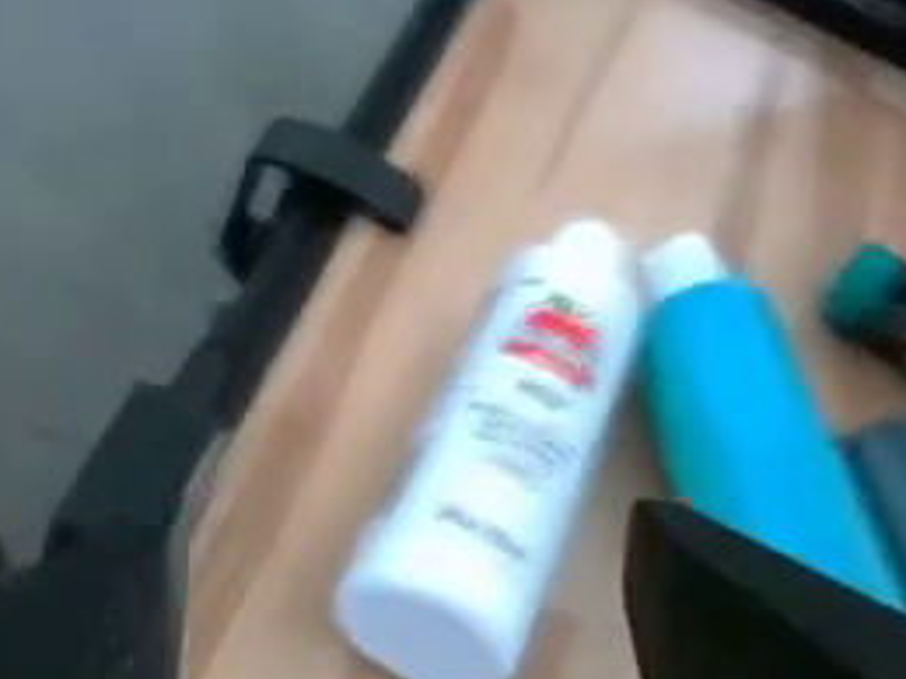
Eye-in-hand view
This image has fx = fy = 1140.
If the left and right halves of the photo were swapped, would the white cap located at (687, 260) end up in the left half?
1. yes
2. no

1.

If the white bottle located at (446, 586) were nudged slightly to the right from the camera's view, would the white bottle located at (446, 586) and the white cap located at (687, 260) end up closer together or further apart?
1. further apart
2. closer together

2.

In this photo, which way should my eyes move to go from the blue bottle located at (746, 446) to the white bottle located at (446, 586), right or left?
1. right
2. left

2.

Would the blue bottle located at (746, 446) be on the right or left hand side of a person facing the camera head-on?
1. left
2. right

1.

